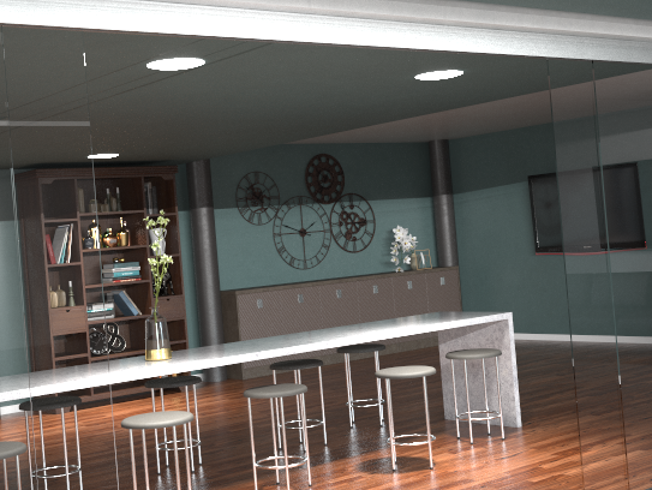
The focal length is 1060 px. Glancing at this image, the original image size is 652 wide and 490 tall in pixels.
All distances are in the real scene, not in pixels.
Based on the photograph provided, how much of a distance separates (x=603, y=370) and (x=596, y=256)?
0.46 metres

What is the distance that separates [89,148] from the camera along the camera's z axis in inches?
116

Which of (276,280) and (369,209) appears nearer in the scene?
(276,280)

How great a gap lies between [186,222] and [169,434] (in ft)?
10.3

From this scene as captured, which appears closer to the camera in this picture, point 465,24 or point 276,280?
point 465,24

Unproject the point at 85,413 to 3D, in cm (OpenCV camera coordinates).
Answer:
(-66, 46, 290)

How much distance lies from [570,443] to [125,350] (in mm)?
4540

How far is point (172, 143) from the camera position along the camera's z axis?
786cm

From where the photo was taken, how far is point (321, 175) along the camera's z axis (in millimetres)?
11039

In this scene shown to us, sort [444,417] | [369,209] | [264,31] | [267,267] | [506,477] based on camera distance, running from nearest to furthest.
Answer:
1. [264,31]
2. [506,477]
3. [444,417]
4. [267,267]
5. [369,209]

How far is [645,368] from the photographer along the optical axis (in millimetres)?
4525

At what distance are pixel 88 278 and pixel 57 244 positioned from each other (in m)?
0.13

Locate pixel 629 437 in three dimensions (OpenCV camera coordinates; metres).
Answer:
(1.24, 0.79, 4.43)

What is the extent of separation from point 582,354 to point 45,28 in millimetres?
2495

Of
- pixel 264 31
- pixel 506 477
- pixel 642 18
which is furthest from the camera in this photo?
pixel 506 477

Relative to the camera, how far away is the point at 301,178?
1087 cm

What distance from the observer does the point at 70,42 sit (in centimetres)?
292

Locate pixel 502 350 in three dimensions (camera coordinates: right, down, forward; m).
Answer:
(1.08, 0.64, 6.58)

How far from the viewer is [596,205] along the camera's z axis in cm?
438

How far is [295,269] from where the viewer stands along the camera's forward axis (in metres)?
10.8

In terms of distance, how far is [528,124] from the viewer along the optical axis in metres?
10.9

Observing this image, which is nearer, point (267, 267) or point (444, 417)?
point (444, 417)

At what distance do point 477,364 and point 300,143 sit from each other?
15.3 ft
